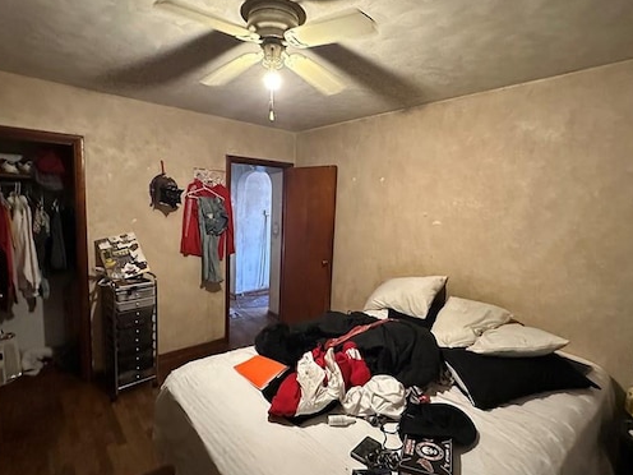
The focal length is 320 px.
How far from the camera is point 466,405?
1.55 meters

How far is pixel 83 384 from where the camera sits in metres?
2.62

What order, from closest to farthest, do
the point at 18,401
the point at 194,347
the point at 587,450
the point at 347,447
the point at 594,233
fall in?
the point at 347,447 → the point at 587,450 → the point at 594,233 → the point at 18,401 → the point at 194,347

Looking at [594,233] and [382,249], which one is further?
[382,249]

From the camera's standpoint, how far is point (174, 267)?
3031mm

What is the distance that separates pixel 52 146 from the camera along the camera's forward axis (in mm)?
2664

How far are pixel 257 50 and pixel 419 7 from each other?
82cm

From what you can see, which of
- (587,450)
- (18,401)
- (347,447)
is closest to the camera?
(347,447)

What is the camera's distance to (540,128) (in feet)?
6.75

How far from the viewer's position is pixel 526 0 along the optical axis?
4.16 feet

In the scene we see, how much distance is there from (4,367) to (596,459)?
394 cm

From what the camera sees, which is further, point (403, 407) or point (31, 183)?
point (31, 183)

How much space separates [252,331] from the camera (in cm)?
396

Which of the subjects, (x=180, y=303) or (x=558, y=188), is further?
(x=180, y=303)

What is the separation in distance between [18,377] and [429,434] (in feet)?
10.7

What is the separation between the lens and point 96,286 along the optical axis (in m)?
2.64

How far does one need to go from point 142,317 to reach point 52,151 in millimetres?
1545

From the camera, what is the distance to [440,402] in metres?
1.55

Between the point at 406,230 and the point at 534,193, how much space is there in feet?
3.12

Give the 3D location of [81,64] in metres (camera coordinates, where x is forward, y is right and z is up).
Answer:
(1.96, -1.45, 1.06)

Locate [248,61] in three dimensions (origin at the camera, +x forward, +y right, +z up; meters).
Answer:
(1.47, -0.31, 0.80)

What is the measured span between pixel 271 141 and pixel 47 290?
8.16 ft

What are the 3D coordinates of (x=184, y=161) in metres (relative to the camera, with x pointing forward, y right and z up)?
(2.98, -1.23, 0.70)
